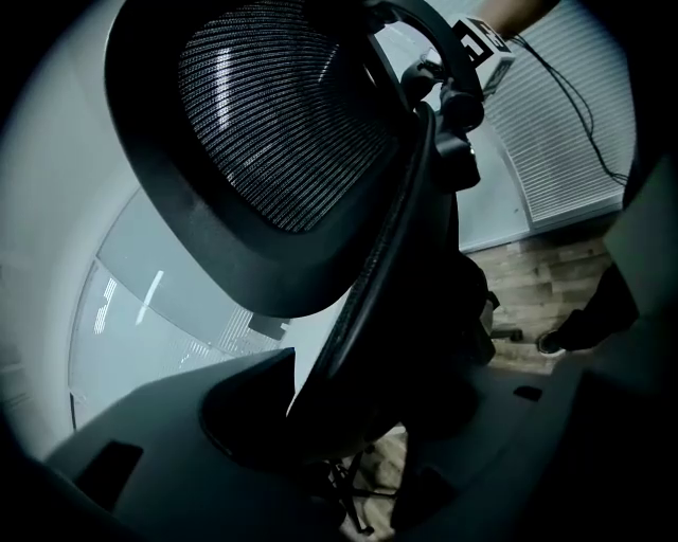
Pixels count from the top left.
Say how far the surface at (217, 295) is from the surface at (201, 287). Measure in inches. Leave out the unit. 5.0
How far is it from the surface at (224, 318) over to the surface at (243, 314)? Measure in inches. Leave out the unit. 5.2
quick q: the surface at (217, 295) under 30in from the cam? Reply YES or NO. NO
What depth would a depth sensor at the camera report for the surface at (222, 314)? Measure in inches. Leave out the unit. 36.0
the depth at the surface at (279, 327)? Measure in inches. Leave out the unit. 41.3
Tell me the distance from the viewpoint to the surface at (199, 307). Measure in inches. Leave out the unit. 33.5
